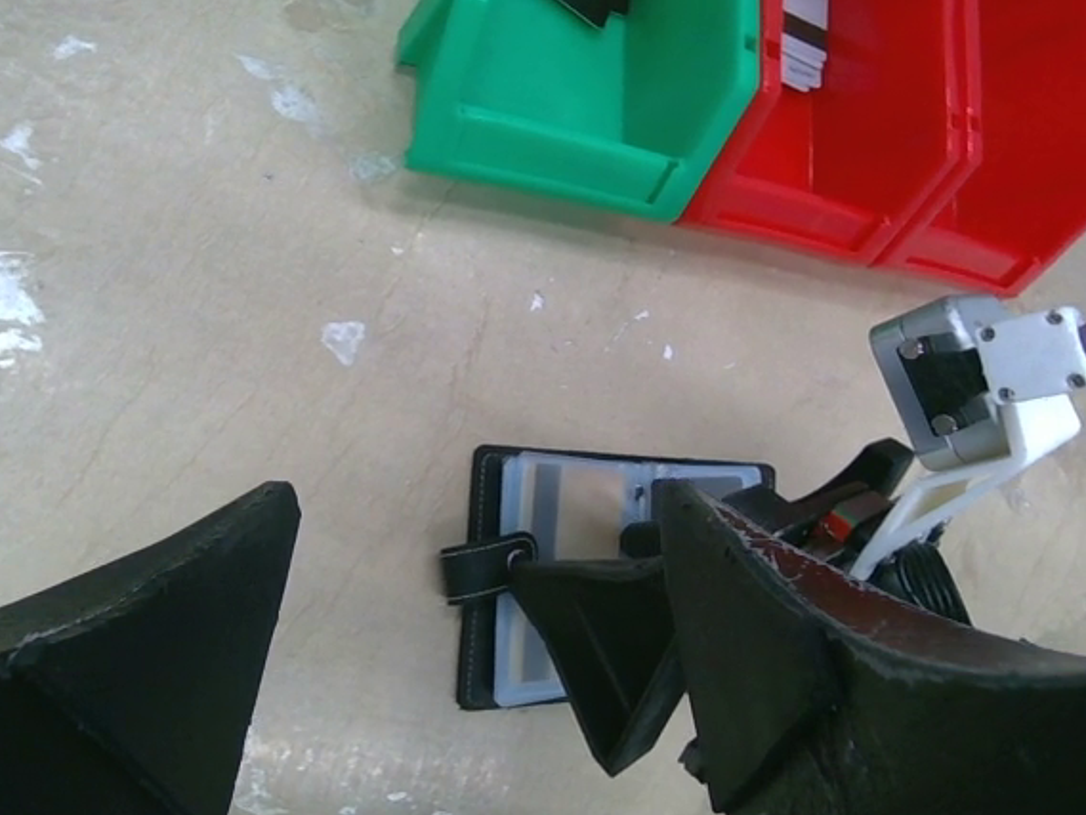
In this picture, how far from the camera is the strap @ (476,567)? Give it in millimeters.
It's 275 millimeters away.
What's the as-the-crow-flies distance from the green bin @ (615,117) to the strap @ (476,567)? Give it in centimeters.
My estimate is 20.9 centimeters.
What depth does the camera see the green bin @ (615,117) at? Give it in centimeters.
It's 34.0 centimeters away.
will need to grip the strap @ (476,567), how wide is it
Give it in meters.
0.019 meters wide.
